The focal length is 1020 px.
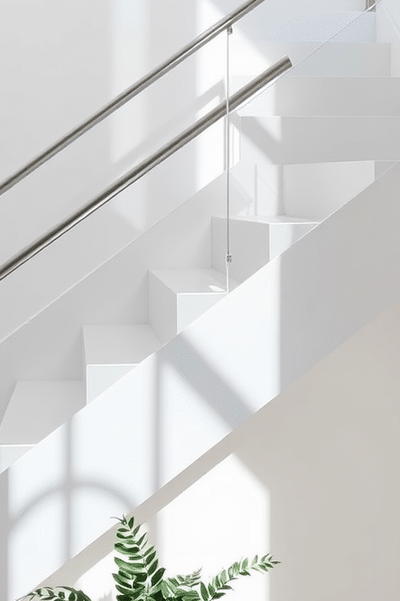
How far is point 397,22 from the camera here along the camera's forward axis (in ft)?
10.2

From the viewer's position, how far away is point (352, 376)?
3871 millimetres

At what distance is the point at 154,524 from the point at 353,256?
136 centimetres

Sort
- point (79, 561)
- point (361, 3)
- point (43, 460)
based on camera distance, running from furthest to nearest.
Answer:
point (361, 3), point (79, 561), point (43, 460)

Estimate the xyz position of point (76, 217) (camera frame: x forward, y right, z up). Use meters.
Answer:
(3.03, -0.37, 0.25)

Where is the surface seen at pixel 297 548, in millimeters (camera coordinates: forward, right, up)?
(3897, 357, -902)

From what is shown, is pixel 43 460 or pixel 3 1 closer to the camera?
pixel 43 460

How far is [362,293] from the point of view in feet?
10.1

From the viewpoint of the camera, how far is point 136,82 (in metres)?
4.25

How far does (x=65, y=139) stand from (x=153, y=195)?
2.52 feet

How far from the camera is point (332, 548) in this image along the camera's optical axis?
12.8 feet

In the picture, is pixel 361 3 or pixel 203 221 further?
pixel 361 3

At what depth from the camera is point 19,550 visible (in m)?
3.07

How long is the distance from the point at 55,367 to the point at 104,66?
4.31ft

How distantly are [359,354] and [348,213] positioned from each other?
0.94m

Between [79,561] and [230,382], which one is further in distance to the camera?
[79,561]

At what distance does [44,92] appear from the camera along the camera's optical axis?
4.33 metres

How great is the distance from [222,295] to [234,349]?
0.16 metres

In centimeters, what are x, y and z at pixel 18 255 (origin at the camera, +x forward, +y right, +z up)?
(300, -53, 13)

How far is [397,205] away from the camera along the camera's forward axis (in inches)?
121

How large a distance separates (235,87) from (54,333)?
124 cm

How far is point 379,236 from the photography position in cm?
307

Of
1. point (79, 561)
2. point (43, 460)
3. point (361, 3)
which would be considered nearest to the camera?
point (43, 460)
